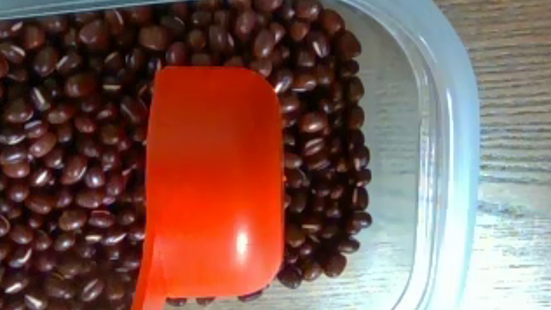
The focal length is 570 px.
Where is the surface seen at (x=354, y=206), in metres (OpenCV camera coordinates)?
(0.022, 0.014, 0.168)

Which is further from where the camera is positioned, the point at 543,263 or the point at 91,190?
the point at 543,263

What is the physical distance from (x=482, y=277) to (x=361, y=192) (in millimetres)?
95

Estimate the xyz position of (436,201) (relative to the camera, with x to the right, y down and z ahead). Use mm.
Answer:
(36, 10, 136)

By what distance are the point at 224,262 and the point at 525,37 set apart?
13.2 centimetres

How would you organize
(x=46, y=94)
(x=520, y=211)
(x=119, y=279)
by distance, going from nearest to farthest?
(x=46, y=94), (x=119, y=279), (x=520, y=211)

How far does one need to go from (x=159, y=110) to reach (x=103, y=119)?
0.02m

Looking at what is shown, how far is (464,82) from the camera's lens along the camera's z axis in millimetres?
122

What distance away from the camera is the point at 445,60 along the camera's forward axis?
12.0 cm

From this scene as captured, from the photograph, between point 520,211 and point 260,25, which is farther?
point 520,211

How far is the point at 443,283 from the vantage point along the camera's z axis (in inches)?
5.59

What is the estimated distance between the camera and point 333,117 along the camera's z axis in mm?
158

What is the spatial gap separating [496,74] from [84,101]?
0.14m

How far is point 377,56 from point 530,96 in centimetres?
7.6

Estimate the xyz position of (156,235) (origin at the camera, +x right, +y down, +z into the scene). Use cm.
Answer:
(-2.6, 1.8, 12.2)

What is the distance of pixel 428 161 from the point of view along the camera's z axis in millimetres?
134

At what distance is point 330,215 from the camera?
0.548 feet

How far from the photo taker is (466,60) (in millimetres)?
122

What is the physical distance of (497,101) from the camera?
20.6cm

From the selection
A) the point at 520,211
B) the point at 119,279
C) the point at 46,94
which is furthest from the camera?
the point at 520,211

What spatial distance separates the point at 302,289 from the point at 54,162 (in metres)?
0.12

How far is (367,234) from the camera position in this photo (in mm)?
180

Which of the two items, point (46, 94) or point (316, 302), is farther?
point (316, 302)
